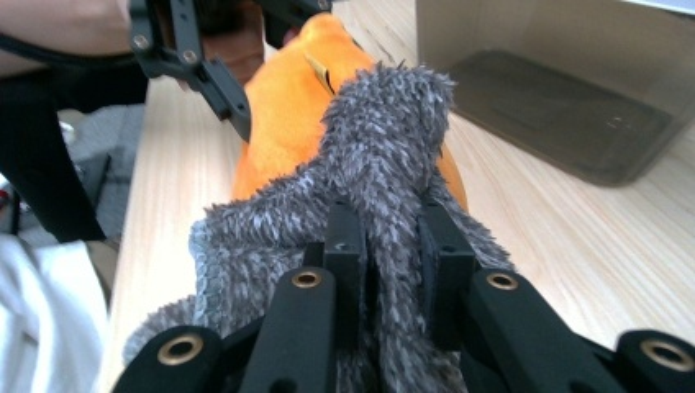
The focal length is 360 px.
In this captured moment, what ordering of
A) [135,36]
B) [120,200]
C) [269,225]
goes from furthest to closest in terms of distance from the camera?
[120,200] > [135,36] > [269,225]

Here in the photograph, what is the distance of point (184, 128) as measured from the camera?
0.331 m

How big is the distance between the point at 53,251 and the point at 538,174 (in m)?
0.434

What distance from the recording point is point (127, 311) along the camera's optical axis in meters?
0.211

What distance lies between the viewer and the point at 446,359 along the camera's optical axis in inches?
2.94

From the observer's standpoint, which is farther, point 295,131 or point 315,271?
point 295,131

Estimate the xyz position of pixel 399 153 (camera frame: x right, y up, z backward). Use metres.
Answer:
(0.014, 0.012, -0.096)

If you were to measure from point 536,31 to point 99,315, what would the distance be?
0.465m

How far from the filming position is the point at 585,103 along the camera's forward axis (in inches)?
11.97

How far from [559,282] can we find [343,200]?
17.1 centimetres

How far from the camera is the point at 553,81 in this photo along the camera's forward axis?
0.331 meters

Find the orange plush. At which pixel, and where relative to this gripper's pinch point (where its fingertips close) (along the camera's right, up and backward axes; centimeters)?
(287, 105), offset (-3.3, 4.3, -3.1)

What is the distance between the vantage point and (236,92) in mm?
157

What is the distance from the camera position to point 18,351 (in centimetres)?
24.5

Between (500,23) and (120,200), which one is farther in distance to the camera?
(120,200)

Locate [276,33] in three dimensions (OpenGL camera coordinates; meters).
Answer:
(-0.043, 0.098, -0.213)

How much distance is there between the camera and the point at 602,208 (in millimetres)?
235

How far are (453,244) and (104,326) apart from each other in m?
0.320
